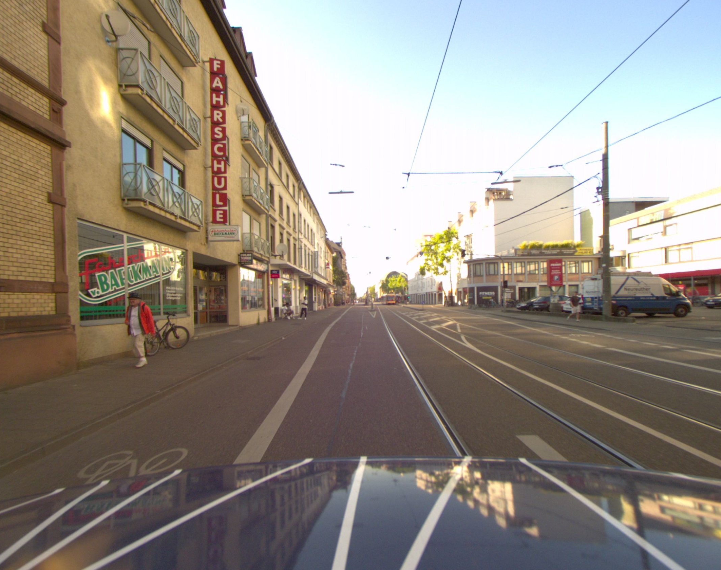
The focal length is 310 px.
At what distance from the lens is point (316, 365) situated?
8.09 metres

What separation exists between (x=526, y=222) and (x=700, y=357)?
134ft

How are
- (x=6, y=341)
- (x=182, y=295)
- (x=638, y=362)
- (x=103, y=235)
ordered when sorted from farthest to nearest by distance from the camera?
(x=182, y=295)
(x=638, y=362)
(x=103, y=235)
(x=6, y=341)

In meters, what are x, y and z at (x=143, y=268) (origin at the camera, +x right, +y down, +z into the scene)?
(-6.10, -0.44, 8.78)

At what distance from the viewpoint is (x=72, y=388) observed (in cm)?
573

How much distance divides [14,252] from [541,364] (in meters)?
11.6

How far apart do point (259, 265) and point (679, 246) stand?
1618 inches

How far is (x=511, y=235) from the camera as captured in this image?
150 feet

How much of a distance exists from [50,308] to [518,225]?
5023cm

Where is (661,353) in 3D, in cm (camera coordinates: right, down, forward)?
(989, 226, 992)

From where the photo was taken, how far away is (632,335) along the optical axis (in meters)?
14.6

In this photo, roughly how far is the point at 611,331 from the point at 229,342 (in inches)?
736

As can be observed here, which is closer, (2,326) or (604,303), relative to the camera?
(2,326)

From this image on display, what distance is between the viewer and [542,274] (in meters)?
39.5

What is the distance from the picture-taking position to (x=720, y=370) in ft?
24.6

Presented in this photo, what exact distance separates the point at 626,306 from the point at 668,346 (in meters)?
7.33

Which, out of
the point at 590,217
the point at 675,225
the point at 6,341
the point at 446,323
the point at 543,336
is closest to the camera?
the point at 6,341

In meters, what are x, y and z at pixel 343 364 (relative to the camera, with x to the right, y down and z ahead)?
(-0.43, 2.10, 8.04)

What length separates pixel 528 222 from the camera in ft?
150

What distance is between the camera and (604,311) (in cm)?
1776

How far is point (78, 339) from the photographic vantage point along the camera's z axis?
663 centimetres

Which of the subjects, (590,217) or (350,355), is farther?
(590,217)
